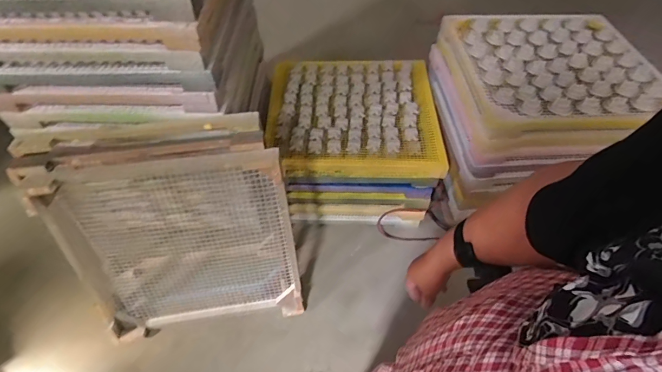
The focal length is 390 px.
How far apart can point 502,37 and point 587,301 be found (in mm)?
1427

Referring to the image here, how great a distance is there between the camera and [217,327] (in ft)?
4.323

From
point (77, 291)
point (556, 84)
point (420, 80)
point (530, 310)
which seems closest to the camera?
point (530, 310)

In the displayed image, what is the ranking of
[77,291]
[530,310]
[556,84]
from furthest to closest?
[77,291], [556,84], [530,310]

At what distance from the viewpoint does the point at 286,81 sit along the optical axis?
1.609m

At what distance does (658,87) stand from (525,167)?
45.1 cm

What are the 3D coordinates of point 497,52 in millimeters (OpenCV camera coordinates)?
(563, -450, 1298)

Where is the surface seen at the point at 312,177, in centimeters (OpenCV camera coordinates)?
(-6.4, -2.9, 135.0)

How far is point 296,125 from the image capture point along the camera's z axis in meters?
1.430

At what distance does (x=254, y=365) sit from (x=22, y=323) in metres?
0.788

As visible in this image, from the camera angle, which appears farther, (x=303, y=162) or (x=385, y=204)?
(x=385, y=204)

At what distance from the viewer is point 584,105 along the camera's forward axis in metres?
1.094

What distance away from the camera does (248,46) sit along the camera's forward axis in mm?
1401

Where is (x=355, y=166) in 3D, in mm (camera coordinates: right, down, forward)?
(84, -66, 1321)

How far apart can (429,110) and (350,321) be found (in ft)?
2.732

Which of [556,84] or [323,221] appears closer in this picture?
[556,84]

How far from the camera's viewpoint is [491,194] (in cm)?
131.5

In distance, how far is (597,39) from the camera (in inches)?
53.51

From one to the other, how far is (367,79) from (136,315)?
4.012ft

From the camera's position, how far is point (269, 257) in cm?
129.6

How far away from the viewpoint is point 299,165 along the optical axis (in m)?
1.316

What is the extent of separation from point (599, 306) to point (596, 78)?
1317 millimetres

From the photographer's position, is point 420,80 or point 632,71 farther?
point 420,80
